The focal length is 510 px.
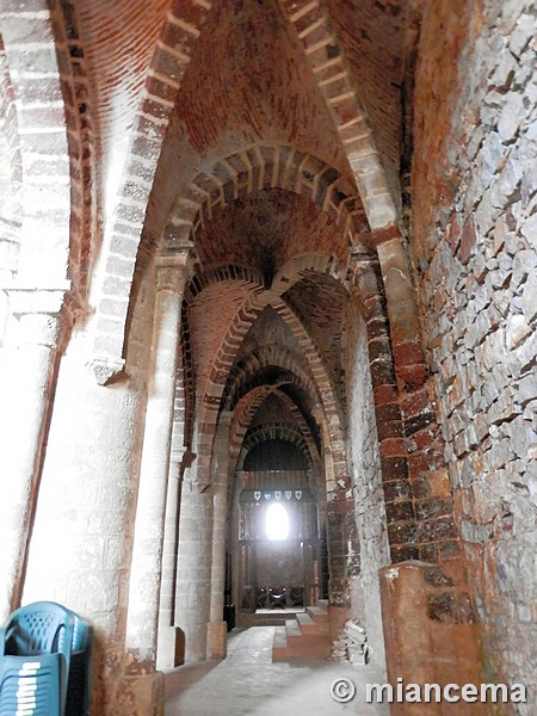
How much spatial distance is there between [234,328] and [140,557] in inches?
194

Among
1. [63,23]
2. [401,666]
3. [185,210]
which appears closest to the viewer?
[401,666]

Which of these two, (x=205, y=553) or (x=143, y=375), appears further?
(x=205, y=553)

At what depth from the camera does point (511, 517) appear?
2527 millimetres

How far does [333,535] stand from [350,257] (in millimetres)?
5601

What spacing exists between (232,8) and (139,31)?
3.17ft

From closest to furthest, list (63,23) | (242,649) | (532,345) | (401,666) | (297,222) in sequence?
(532,345), (401,666), (63,23), (297,222), (242,649)

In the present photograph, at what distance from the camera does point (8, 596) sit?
10.6 ft

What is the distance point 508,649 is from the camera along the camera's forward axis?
8.66ft

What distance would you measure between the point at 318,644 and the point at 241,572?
28.5ft

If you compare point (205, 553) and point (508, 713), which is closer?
point (508, 713)

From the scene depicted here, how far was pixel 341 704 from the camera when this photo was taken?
4758 millimetres

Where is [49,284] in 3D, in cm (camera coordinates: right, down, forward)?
(-167, -56, 388)

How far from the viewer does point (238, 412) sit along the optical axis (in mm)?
11742

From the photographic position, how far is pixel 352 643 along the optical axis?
23.6 ft

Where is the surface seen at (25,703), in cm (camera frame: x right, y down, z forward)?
(-134, 191, 281)

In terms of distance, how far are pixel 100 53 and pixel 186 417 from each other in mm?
5609

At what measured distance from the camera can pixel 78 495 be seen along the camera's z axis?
374cm

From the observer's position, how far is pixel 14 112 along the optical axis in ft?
13.6

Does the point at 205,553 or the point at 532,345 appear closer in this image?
the point at 532,345

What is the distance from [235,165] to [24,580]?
4.34 m

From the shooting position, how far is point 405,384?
4.12 m

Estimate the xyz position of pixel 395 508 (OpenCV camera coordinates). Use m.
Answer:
(0.98, 1.16, 3.90)
